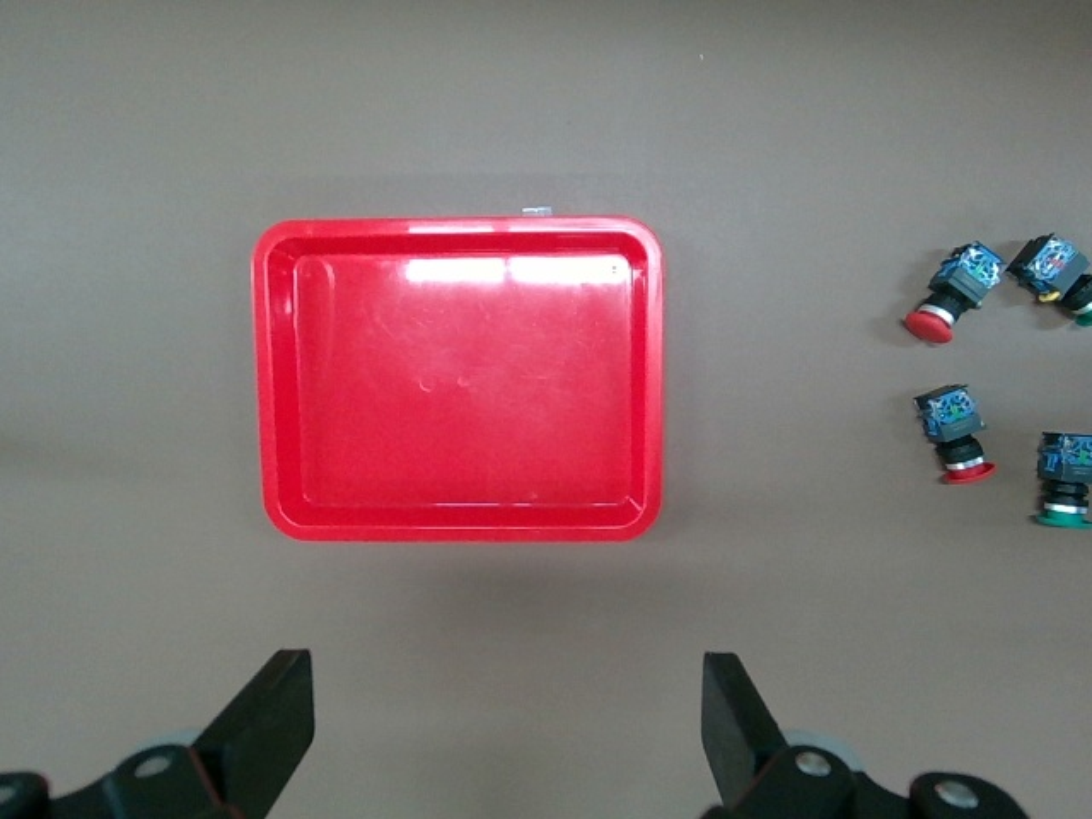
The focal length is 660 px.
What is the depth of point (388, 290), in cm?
55.8
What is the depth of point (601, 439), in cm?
56.8
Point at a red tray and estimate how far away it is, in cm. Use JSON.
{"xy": [461, 371], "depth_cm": 56.4}
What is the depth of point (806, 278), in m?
0.550
